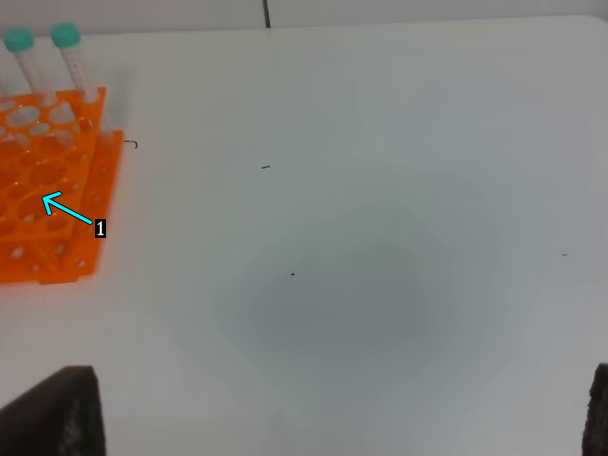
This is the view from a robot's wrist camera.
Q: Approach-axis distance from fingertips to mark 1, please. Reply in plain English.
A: 34.7 cm forward.
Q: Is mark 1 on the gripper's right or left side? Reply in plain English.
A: That's left.
